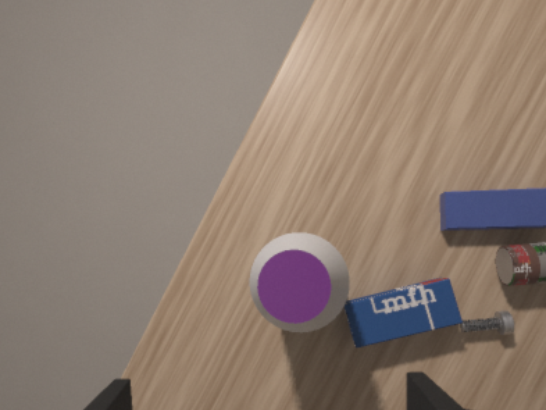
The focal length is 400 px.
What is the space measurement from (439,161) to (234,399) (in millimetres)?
226

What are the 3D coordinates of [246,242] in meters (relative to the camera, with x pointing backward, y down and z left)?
(-0.295, 0.029, 0.020)

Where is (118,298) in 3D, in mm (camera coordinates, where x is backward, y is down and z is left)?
(-951, 233, 381)

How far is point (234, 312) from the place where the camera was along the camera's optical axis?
289 millimetres

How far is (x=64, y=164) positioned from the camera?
1020mm

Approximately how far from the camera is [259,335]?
0.931 ft

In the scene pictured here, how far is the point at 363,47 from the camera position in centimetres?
30.8

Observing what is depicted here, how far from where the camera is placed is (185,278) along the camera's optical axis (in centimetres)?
29.7

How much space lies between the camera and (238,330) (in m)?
0.286

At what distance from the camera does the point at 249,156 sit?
305mm

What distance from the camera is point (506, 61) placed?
0.966ft

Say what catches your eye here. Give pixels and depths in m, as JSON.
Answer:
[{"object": "box", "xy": [402, 312], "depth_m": 0.255}, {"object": "bottle", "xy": [299, 282], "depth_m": 0.159}, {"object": "bolt", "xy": [488, 324], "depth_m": 0.258}, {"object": "block", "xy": [498, 209], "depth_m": 0.266}]
